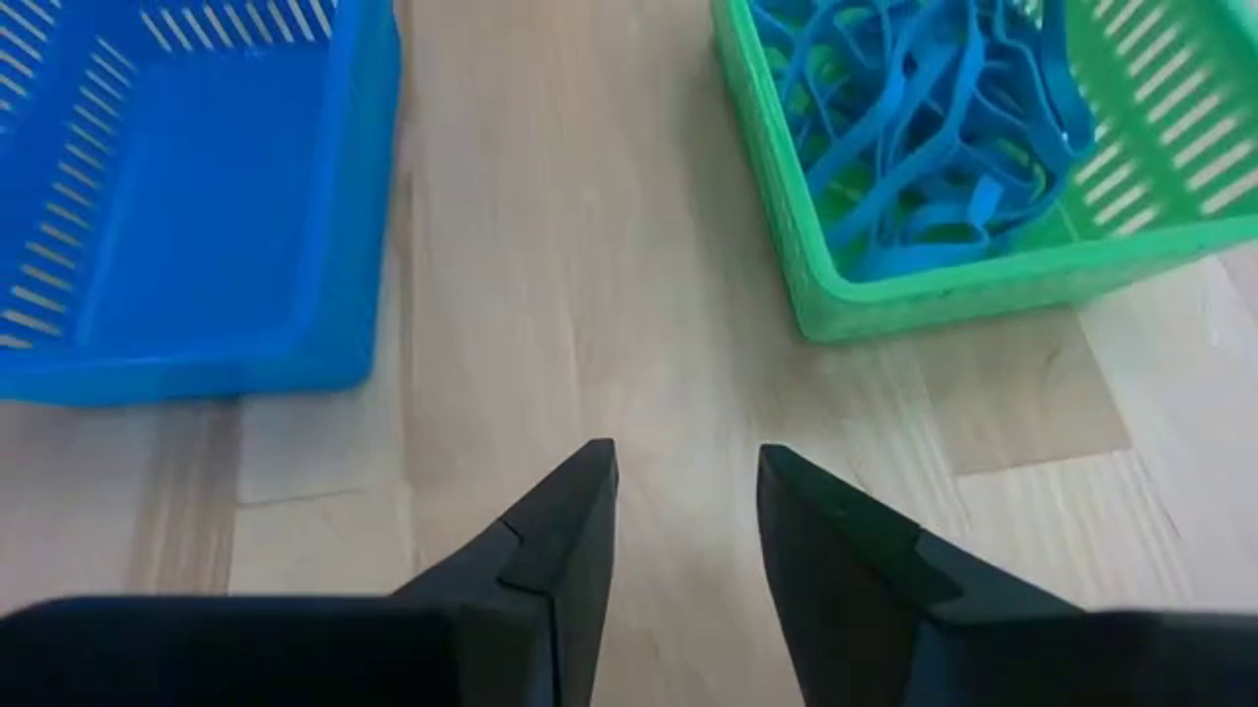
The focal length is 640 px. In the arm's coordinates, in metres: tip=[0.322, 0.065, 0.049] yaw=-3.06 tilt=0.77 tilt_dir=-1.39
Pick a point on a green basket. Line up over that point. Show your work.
Green basket: pixel (1160, 203)
Where the gripper would land: (692, 512)
Gap right in the image ≈ 0.119 m
Gap up in the image ≈ 0.071 m
Image right, in the arm's axes = (cos(yaw), sin(yaw)) = (cos(-3.06), sin(-3.06)) = (-0.997, -0.082)
Image up, in the arm's axes = (-sin(yaw), cos(yaw)) = (0.082, -0.997)
Move = gap right × image right + gap up × image up = 0.119 × (-0.997, -0.082) + 0.071 × (0.082, -0.997) = (-0.113, -0.081) m
Target = tip + move = (0.322, 0.065) + (-0.113, -0.081) = (0.209, -0.016) m
Length of the move = √((-0.113)² + (-0.081)²) = 0.139 m
Lined up already (within 0.02 m)? 0.139 ≥ 0.02, so no
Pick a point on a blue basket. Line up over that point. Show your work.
Blue basket: pixel (199, 110)
Where the gripper would land: (692, 512)
Gap right in the image ≈ -0.162 m
Gap up in the image ≈ 0.134 m
Image right, in the arm's axes = (cos(yaw), sin(yaw)) = (cos(-3.06), sin(-3.06)) = (-0.997, -0.082)
Image up, in the arm's axes = (-sin(yaw), cos(yaw)) = (0.082, -0.997)
Move = gap right × image right + gap up × image up = -0.162 × (-0.997, -0.082) + 0.134 × (0.082, -0.997) = (0.173, -0.120) m
Target = tip + move = (0.322, 0.065) + (0.173, -0.120) = (0.495, -0.055) m
Length of the move = √(0.173² + (-0.120)²) = 0.211 m
Lined up already (within 0.02 m)? 0.211 ≥ 0.02, so no
